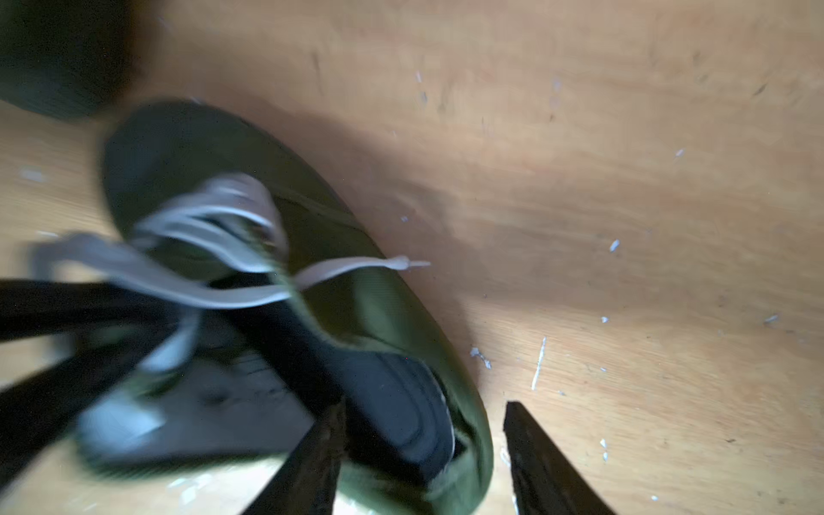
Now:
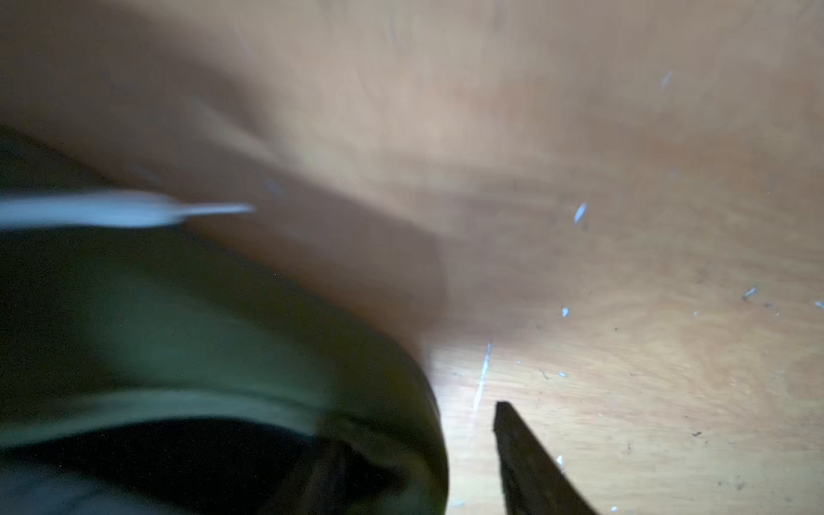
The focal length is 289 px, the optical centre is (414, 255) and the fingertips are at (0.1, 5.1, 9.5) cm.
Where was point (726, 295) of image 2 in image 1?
[748, 319]
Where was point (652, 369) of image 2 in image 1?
[682, 375]
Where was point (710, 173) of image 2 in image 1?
[723, 221]
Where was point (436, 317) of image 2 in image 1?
[504, 313]
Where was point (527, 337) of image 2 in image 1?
[574, 336]
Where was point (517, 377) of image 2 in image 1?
[566, 367]
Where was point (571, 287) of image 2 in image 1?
[609, 301]
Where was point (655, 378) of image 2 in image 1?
[686, 383]
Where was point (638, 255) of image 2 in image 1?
[665, 280]
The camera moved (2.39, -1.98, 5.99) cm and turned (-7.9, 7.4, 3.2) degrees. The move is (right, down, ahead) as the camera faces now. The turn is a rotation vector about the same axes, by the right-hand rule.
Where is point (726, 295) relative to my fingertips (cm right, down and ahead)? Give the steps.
In image 1: (748, 319)
Lens distortion: small
Corrected for the turn = (748, 319) rotated by (7.9, -7.4, -3.2) degrees = (669, 258)
Parallax in x = 669 - 726 = -57 px
Pixels from centre = 669 - 414 = 255 px
Depth = (focal length × move right - pixels from centre × move ahead) / parallax = (289 × 2.39 - 255 × 5.99) / (-57) = (690.71 - 1527.45) / (-57) = -836.74 / (-57) = 14.7 cm
Right of the camera ≈ 16.0 cm
Down from the camera ≈ 1.9 cm
From the fingertips = (right, down, depth) - fingertips = (16.0, 1.9, 14.7) - (0.1, 5.1, 9.5) = (15.9, -3.2, 5.2) cm
Between the fingers? no
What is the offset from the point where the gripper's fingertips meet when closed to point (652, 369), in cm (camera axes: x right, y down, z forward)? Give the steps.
In image 1: (682, 375)
Lens distortion: small
Corrected for the turn = (682, 375) rotated by (7.9, -7.4, -3.2) degrees = (615, 309)
Parallax in y = 309 - 369 = -60 px
Pixels from centre = 309 - 255 = 54 px
Depth = (focal length × move down - pixels from centre × move ahead) / parallax = (289 × (-1.98) - 54 × 5.99) / (-60) = (-572.22 - 323.46) / (-60) = -895.68 / (-60) = 14.9 cm
Right of the camera ≈ 12.3 cm
Down from the camera ≈ 5.5 cm
From the fingertips = (right, down, depth) - fingertips = (12.3, 5.5, 14.9) - (0.1, 5.1, 9.5) = (12.2, 0.4, 5.4) cm
Between the fingers? no
